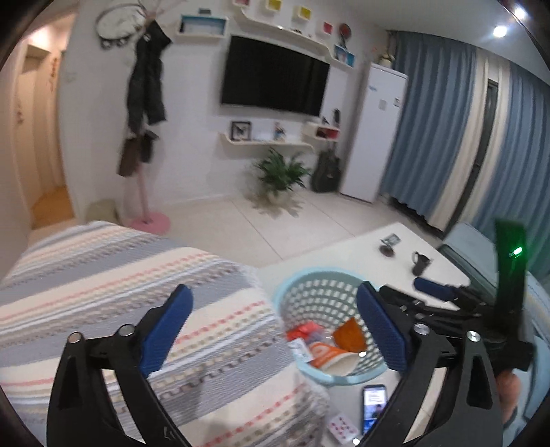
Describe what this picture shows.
A gripper with black and blue fingers is in a room with a striped bed, a round light green basket holding colourful items, a wall-mounted TV, shelves, a potted plant and blue curtains.
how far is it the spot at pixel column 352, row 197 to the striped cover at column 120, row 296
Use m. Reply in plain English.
Straight-line distance, the spot at pixel column 352, row 197 to the striped cover at column 120, row 296: 2.61m.
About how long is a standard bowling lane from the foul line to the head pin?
It is 60 feet, or about 18.3 metres, long.
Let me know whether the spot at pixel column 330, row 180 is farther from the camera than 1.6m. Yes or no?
yes
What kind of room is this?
A bedroom
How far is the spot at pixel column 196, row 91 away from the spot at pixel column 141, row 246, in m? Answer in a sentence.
Measured point to point, the spot at pixel column 196, row 91 and the spot at pixel column 141, row 246 are 1.51m apart.
